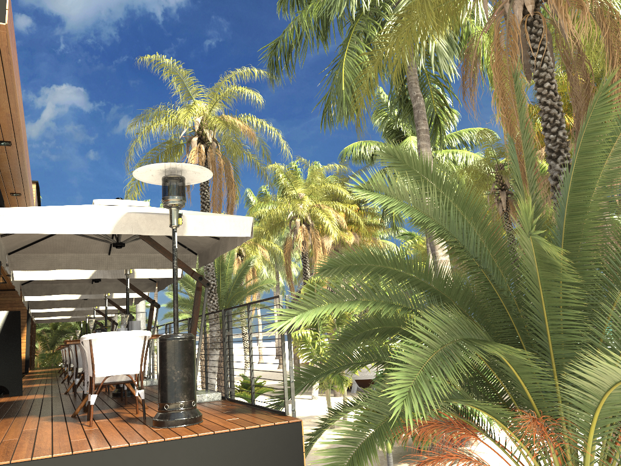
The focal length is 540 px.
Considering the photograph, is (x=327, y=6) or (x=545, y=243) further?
(x=327, y=6)

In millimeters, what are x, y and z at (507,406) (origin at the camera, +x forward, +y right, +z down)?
(5181, 1896, 1767)

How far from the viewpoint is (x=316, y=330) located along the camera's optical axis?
14092 millimetres

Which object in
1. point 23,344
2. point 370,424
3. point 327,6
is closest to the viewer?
point 370,424

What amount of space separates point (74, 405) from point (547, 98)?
728 centimetres

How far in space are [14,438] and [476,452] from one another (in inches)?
343

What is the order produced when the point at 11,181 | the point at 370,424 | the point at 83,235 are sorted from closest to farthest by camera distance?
the point at 370,424, the point at 83,235, the point at 11,181

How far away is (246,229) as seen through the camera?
5512 mm

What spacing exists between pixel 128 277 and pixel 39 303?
21.1 feet

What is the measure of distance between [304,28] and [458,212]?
10038mm

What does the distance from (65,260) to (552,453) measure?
5.90 meters

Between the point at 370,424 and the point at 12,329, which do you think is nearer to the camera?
the point at 370,424

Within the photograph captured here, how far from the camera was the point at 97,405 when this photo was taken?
6376 mm

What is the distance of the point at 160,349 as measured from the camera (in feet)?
14.5

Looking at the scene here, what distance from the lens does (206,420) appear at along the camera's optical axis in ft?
14.7

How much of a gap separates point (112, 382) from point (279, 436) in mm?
2016

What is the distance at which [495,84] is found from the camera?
23.4ft

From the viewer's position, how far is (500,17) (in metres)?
8.12

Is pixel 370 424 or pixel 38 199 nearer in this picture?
pixel 370 424

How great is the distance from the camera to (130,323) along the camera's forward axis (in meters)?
5.85

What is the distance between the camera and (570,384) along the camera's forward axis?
176 inches

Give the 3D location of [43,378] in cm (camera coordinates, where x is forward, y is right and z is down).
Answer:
(1420, -704, 411)

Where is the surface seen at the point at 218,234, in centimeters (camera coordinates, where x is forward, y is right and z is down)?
(537, -92, 12)
